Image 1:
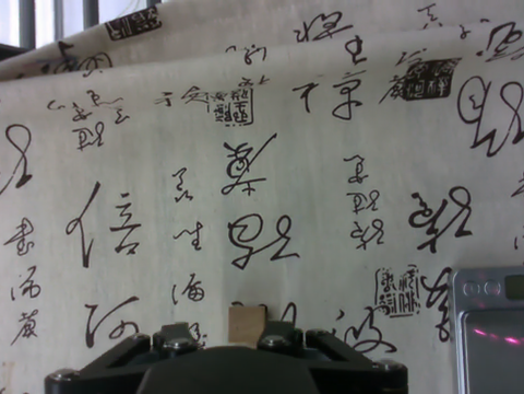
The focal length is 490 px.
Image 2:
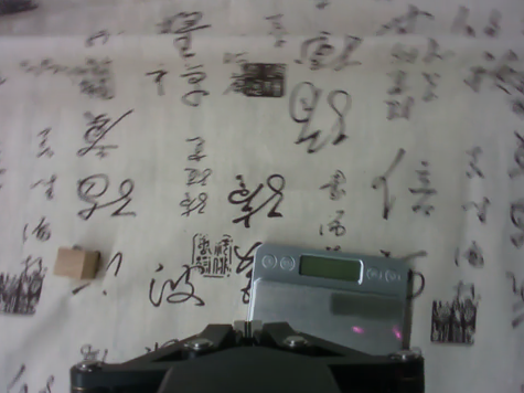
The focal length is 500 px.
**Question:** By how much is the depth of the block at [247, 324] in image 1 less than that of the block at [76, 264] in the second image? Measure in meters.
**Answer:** 0.057 m.

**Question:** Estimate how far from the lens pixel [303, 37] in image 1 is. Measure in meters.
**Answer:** About 0.305 m.

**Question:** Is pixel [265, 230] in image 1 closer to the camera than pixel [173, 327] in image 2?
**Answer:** Yep.

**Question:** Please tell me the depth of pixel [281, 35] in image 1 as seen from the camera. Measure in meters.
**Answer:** About 0.304 m.

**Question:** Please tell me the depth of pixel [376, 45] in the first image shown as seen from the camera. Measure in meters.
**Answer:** About 0.271 m.

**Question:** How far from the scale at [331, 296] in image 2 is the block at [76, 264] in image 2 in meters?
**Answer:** About 0.171 m.

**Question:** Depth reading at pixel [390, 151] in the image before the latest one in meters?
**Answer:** About 0.305 m.

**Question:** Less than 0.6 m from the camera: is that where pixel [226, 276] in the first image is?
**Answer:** Yep.

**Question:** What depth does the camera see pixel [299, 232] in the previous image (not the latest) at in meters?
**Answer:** About 0.297 m.

